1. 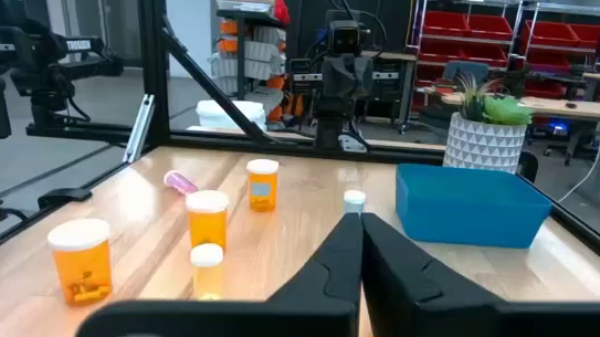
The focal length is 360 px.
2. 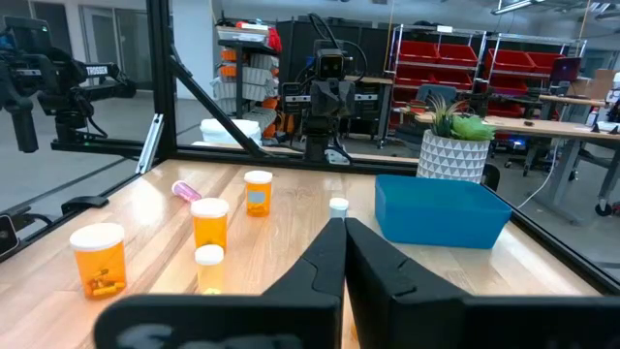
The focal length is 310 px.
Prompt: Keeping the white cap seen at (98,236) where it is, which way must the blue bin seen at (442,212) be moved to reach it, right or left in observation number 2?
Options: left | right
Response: left

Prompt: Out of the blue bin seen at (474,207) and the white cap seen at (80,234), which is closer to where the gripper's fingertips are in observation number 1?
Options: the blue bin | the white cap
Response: the white cap

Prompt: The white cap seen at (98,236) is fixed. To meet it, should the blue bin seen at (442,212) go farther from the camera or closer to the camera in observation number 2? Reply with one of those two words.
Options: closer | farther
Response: closer

